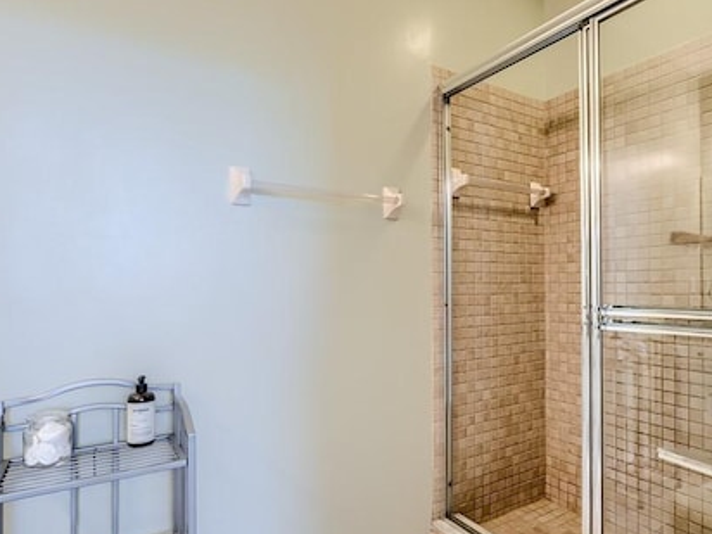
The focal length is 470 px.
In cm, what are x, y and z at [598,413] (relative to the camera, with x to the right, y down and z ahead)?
(76, 46, 140)

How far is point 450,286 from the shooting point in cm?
189

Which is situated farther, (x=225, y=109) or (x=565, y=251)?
(x=565, y=251)

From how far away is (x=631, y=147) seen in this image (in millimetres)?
1577

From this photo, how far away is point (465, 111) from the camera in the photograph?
6.29 feet

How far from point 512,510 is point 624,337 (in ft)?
3.17

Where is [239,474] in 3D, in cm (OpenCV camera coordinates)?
(-35, 64, 143)

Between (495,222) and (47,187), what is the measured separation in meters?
1.60

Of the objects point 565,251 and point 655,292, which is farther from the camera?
point 565,251

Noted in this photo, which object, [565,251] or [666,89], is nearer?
[666,89]

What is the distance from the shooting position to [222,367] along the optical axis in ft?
4.65

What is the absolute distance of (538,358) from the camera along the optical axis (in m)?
2.08

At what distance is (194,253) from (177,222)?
0.32ft

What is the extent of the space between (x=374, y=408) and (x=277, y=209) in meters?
0.78

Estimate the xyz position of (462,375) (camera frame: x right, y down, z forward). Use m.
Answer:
(0.45, 0.45, 1.91)

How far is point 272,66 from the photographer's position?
1.53 metres

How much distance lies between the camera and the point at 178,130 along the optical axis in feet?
4.55

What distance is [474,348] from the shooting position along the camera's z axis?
1947 mm

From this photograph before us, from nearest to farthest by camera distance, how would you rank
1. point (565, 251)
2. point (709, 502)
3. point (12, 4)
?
point (12, 4), point (709, 502), point (565, 251)

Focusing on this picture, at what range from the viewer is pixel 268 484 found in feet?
4.84

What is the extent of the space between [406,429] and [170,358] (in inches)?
35.5

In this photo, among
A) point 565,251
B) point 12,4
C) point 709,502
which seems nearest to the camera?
point 12,4

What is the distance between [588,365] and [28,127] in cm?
168
